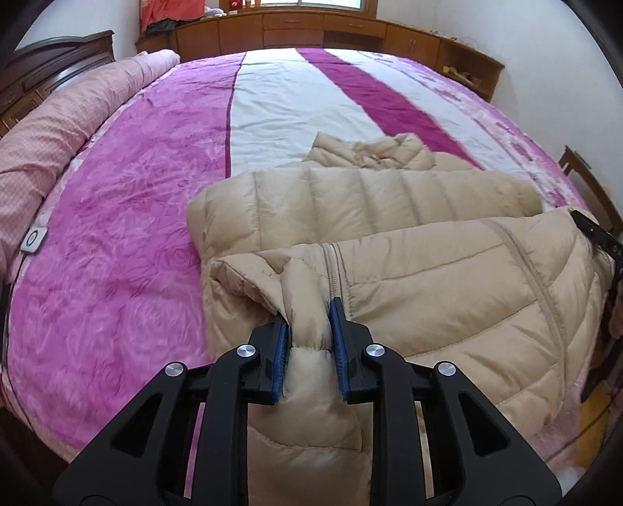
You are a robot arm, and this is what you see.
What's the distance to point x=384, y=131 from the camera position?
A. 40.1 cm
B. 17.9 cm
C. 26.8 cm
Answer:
A. 40.1 cm
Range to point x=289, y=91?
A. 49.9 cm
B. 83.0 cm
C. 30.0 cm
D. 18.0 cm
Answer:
A. 49.9 cm
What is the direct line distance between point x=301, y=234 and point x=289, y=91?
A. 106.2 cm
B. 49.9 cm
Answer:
B. 49.9 cm
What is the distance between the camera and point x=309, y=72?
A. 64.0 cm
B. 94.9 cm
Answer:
A. 64.0 cm
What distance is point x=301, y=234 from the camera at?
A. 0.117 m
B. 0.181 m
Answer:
B. 0.181 m
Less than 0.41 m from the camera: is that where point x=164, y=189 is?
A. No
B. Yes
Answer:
B. Yes
